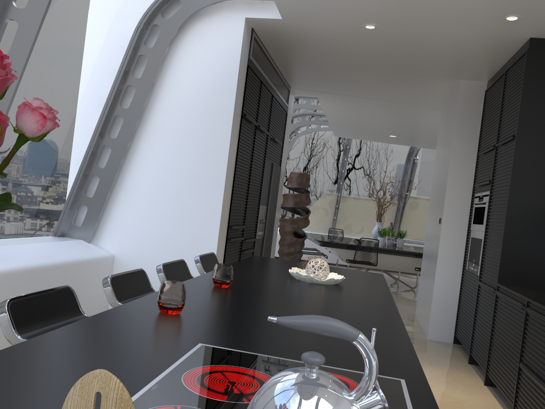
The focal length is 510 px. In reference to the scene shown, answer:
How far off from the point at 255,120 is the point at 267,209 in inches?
55.4

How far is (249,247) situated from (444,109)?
127 inches

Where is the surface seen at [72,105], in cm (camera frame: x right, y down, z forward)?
(-164, -81, 414)

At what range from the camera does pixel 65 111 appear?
13.4 feet

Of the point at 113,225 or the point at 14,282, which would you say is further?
the point at 113,225

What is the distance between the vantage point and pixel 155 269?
15.2ft

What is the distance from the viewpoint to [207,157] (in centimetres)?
456

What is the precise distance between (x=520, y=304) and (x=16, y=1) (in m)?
3.90

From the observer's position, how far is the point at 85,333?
1376 mm

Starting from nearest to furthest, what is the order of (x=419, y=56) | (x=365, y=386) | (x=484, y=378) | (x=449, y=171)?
(x=365, y=386) → (x=484, y=378) → (x=419, y=56) → (x=449, y=171)

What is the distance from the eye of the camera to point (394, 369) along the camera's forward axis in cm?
140

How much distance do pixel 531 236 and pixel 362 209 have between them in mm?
8416

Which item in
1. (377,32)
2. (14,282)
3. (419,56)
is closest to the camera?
(14,282)

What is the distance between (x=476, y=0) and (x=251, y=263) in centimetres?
246

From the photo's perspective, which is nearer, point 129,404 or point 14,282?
point 129,404

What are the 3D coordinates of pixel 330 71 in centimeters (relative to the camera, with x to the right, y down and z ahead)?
(68, -155, 594)

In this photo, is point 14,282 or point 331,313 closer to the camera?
point 331,313

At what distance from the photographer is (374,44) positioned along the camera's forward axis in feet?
15.8

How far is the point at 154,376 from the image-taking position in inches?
44.2

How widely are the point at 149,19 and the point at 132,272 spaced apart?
2.91m

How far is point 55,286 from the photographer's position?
3.85 m

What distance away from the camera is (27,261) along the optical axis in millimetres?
3591

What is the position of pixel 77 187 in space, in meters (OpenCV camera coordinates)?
(-1.79, -0.16, 4.65)
